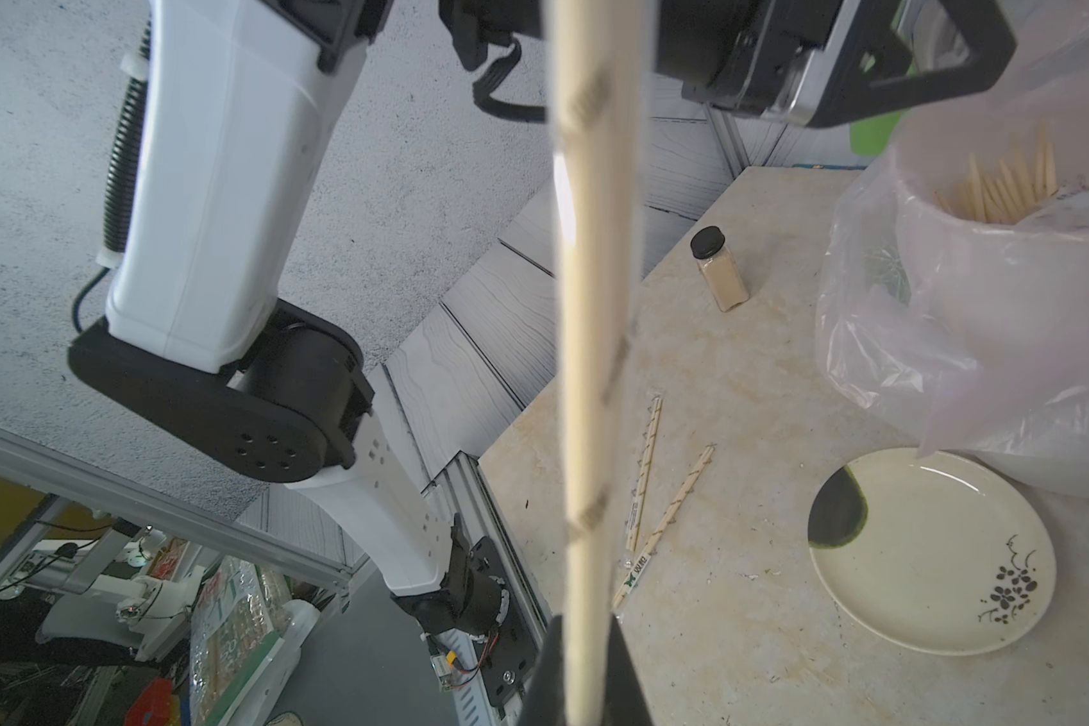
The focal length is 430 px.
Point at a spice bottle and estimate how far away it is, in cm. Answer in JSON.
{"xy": [711, 252], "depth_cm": 54.3}
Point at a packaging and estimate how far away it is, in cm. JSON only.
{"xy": [1023, 340], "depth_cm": 19.6}
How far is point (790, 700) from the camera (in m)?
0.333
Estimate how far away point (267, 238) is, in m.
0.197
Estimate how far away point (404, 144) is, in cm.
55.6
